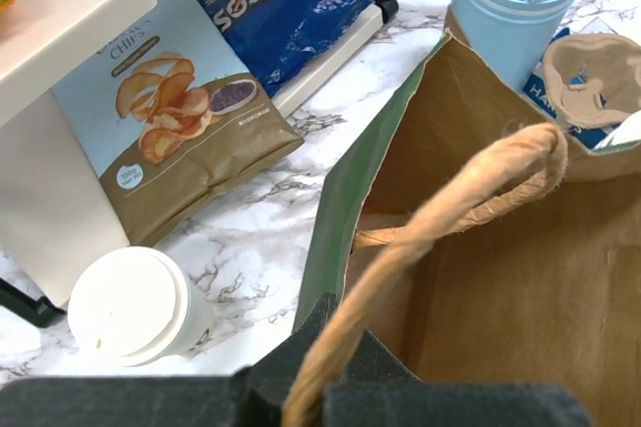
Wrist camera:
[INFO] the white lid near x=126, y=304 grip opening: 8.4 cm
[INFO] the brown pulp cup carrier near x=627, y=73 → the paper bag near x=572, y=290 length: 34.4 cm
